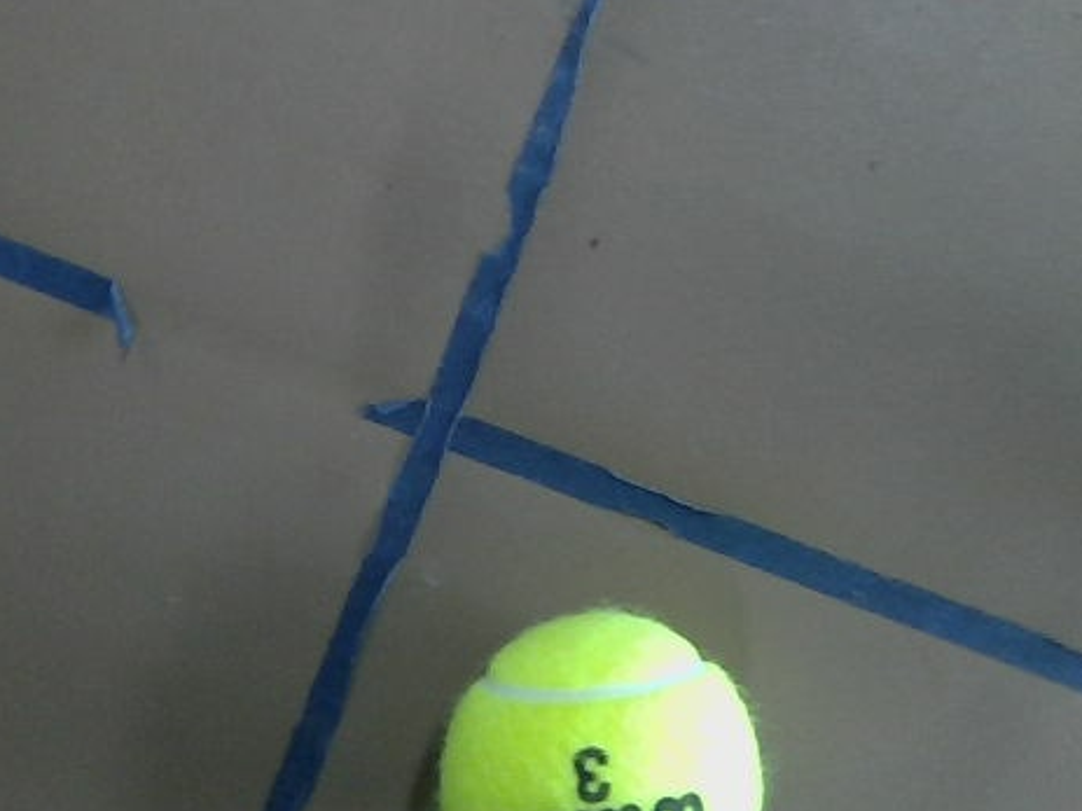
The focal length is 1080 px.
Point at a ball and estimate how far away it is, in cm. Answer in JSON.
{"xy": [599, 749], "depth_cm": 21.0}
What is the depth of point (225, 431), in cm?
27.8
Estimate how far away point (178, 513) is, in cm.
27.7
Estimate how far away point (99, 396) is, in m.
0.279
